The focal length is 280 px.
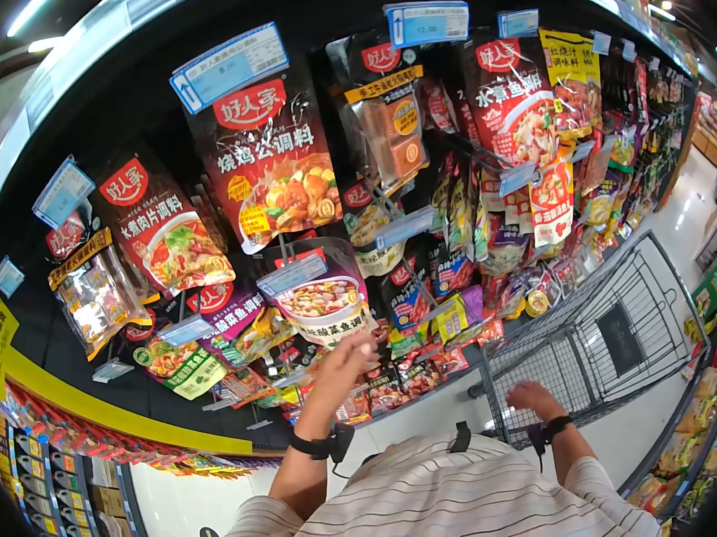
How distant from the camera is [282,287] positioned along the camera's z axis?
339mm

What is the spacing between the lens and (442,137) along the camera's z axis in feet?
1.589

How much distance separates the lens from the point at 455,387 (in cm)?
131.1

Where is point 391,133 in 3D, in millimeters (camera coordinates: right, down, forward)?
(44, -182, 337)

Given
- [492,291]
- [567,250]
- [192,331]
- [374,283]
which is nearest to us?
[192,331]

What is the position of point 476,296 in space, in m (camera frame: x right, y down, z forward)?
(0.427, 0.102, 0.929)

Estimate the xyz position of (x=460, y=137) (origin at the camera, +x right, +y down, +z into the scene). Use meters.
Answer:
(0.193, -0.248, 0.456)

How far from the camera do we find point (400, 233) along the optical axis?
0.353m

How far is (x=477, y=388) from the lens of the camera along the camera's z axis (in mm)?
1168

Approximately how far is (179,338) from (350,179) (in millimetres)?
396

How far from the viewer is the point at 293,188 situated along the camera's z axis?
0.342 m

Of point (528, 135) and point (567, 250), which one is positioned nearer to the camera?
point (528, 135)

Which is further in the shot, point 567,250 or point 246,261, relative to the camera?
point 567,250

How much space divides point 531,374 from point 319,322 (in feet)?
2.956

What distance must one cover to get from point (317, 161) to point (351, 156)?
0.498 feet

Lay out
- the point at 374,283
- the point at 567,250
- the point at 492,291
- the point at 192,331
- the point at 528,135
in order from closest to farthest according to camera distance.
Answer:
the point at 192,331, the point at 528,135, the point at 374,283, the point at 492,291, the point at 567,250

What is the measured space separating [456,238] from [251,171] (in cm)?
47.1

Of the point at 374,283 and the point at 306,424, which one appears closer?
the point at 306,424

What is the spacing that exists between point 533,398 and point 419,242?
49.5 cm

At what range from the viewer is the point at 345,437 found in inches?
15.04

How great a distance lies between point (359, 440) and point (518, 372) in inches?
36.63

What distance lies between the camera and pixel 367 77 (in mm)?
279

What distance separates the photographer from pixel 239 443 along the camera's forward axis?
0.670 metres
